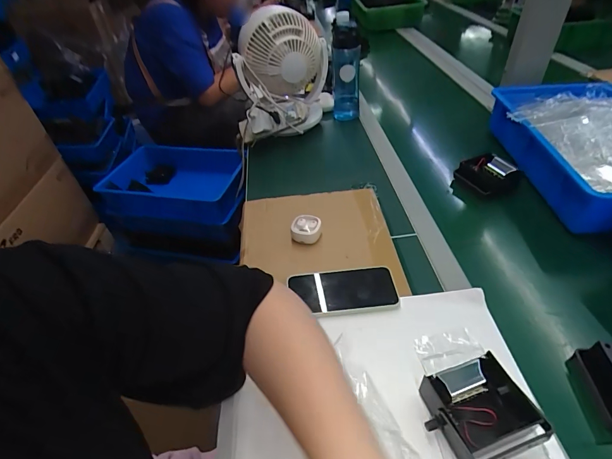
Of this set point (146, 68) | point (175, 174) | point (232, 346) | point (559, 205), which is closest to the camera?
point (232, 346)

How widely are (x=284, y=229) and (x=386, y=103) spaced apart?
6.657ft

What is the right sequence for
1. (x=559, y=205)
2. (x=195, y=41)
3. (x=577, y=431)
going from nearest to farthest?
1. (x=577, y=431)
2. (x=559, y=205)
3. (x=195, y=41)

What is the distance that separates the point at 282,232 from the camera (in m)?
0.71

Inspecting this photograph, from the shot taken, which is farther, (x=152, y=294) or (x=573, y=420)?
(x=573, y=420)

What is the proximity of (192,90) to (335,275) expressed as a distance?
1.33m

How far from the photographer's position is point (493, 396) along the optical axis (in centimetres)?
38.2

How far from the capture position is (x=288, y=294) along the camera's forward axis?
0.36m

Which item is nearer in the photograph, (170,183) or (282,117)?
(282,117)

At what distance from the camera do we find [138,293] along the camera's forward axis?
27.7 cm

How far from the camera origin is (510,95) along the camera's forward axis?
0.85 m

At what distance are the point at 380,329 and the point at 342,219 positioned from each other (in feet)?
0.77

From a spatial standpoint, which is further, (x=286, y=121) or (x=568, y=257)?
(x=286, y=121)

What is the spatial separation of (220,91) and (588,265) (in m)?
1.38

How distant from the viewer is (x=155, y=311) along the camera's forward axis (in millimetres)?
279

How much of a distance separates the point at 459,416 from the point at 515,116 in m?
0.64

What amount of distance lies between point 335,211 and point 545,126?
1.468 feet

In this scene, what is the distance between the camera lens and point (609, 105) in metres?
0.69

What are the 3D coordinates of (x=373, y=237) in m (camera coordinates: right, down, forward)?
(0.117, 0.014, 0.617)

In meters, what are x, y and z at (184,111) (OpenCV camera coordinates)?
(-0.567, -0.549, 1.668)

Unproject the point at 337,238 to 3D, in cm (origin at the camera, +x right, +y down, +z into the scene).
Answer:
(5.7, 1.5, 63.4)

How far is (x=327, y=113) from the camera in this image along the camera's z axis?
1.03m

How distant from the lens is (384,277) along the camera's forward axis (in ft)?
1.78
